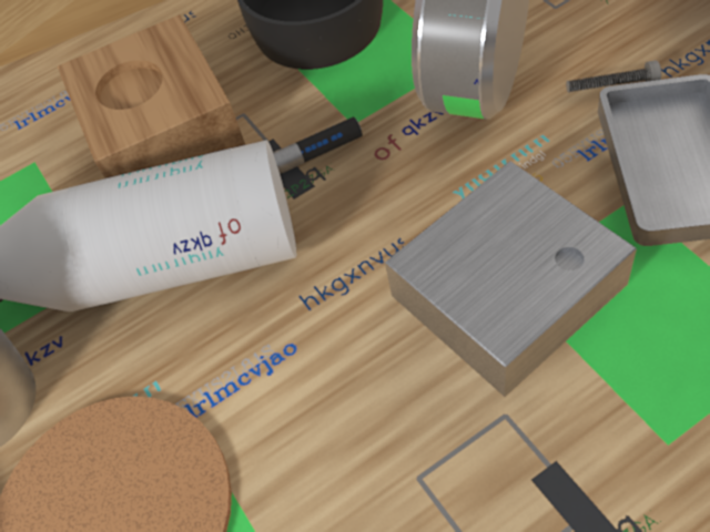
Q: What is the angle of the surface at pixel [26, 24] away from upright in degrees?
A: 75°
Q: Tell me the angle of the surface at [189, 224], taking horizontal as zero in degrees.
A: 43°
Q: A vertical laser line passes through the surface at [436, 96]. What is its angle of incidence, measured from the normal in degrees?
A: 79°
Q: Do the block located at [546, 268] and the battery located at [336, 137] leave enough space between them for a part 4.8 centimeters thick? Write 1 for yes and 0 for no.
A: 1
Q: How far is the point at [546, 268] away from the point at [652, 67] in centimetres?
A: 13.2 centimeters
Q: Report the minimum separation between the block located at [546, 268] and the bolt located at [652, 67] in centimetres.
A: 6.5 centimeters
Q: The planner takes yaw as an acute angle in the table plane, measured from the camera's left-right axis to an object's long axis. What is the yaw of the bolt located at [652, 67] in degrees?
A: 5°
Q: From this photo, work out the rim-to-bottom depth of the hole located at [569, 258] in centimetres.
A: 0.3 centimeters
